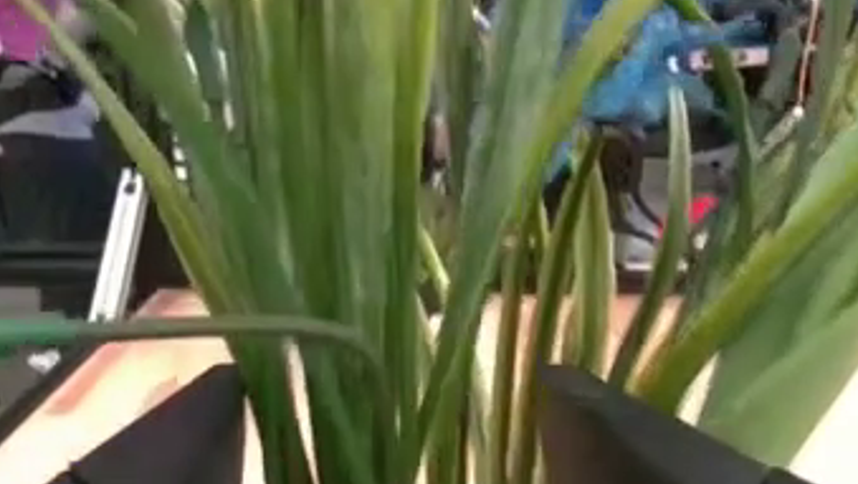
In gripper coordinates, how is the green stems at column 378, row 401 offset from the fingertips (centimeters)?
left 0.5, then up 0.0, then forward 0.1
